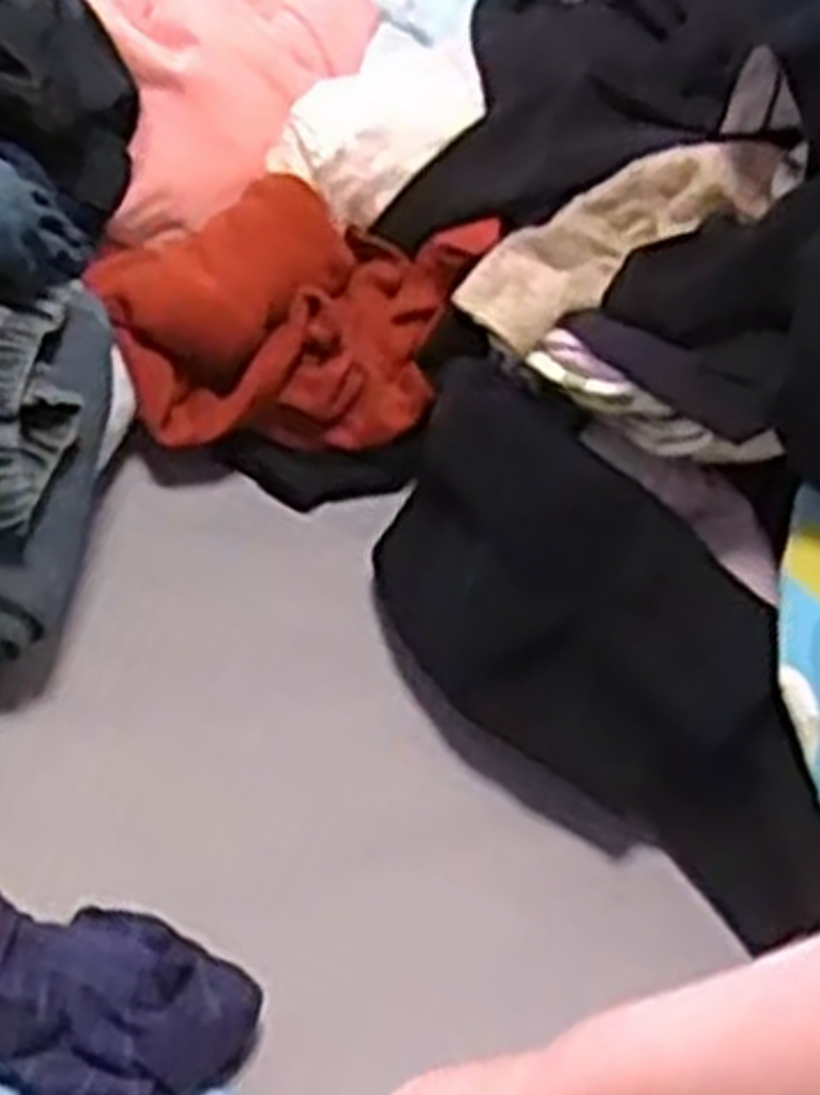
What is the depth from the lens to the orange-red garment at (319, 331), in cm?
118.0
